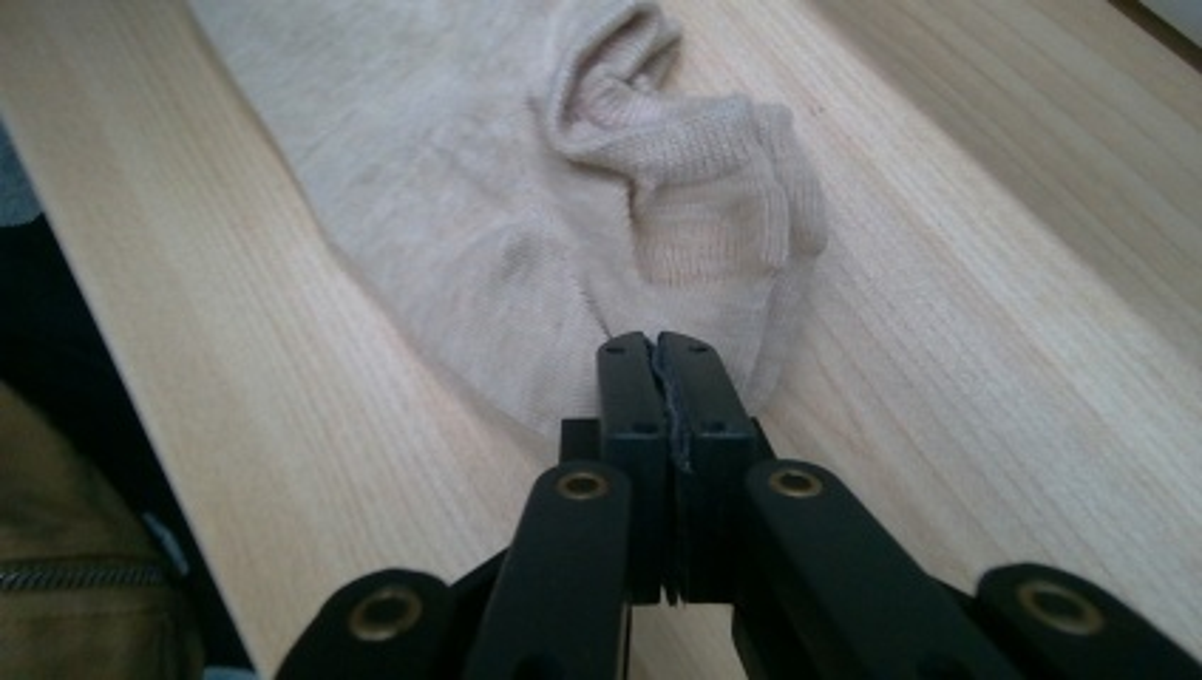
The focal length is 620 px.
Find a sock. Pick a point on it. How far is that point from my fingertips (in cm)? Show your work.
Where the fingertips would meet: at (648, 375), depth ≈ 11.2 cm
Sock: at (497, 213), depth ≈ 13.3 cm
Ahead = object depth − fingertip depth = 13.3 − 11.2 = 2.1 cm
Right of the fingertips ≈ -3.1 cm
Down from the fingertips ≈ -3.4 cm
Total distance = √(ahead² + right² + down²) = √(2.1² + (-3.1)² + (-3.4)²) = 5.1 cm
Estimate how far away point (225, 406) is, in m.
0.134
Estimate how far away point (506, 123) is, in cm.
14.0
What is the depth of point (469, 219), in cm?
13.6
